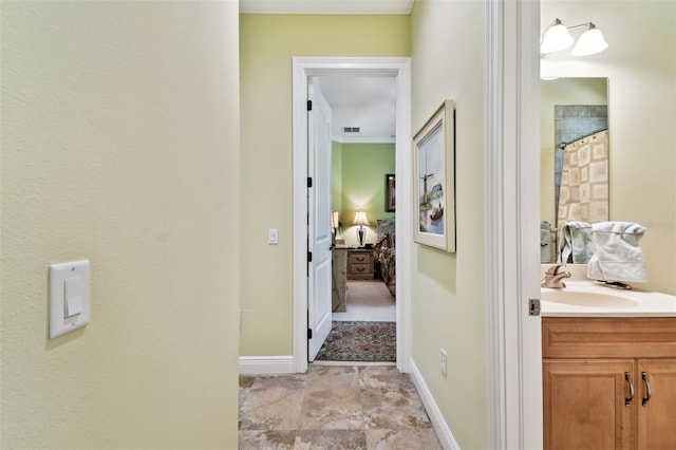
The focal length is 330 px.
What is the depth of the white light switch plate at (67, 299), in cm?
49.5
